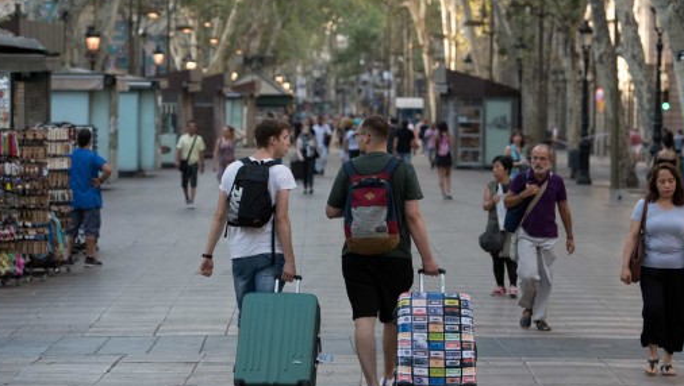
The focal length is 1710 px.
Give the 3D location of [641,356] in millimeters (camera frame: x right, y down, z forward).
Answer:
(2068, 1134, 11824)

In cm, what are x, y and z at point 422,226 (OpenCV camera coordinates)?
(45, 19, 959)

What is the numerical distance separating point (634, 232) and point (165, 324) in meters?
4.14

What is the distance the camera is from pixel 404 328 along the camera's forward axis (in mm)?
9196

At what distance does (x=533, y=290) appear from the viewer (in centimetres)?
1326

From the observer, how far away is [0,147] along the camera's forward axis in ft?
53.8

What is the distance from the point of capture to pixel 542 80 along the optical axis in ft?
154

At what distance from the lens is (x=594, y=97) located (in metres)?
69.9

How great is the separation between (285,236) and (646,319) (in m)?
2.67

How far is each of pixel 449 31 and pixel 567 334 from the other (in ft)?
187

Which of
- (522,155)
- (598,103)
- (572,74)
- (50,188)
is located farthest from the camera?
(598,103)

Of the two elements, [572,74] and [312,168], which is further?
[572,74]

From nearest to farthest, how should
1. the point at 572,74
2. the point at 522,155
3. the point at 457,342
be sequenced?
1. the point at 457,342
2. the point at 522,155
3. the point at 572,74

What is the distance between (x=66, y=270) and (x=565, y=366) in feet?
26.4

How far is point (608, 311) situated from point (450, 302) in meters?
5.66

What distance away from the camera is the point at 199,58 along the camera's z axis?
74.9 metres

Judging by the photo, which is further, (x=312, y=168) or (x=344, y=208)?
(x=312, y=168)

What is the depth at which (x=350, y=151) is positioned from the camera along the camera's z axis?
39338mm

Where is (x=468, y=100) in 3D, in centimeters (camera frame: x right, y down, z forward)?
(362, -265, 4896)

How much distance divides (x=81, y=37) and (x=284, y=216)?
44.1 metres

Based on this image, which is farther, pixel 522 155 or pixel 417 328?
pixel 522 155

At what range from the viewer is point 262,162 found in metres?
9.81

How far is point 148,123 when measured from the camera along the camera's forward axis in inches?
1678
